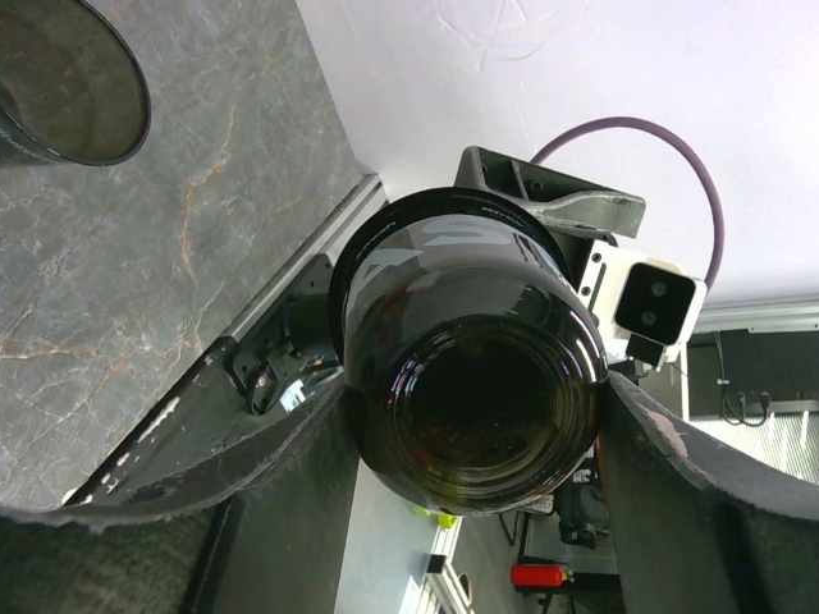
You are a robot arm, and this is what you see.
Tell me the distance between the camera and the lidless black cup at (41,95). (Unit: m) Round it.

0.33 m.

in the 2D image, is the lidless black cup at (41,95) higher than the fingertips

Yes.

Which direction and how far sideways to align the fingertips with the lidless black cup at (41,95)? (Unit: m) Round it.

About 0.26 m to the left, I think.

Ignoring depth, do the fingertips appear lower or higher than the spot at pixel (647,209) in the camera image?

In the camera image, the fingertips appear lower than the spot at pixel (647,209).

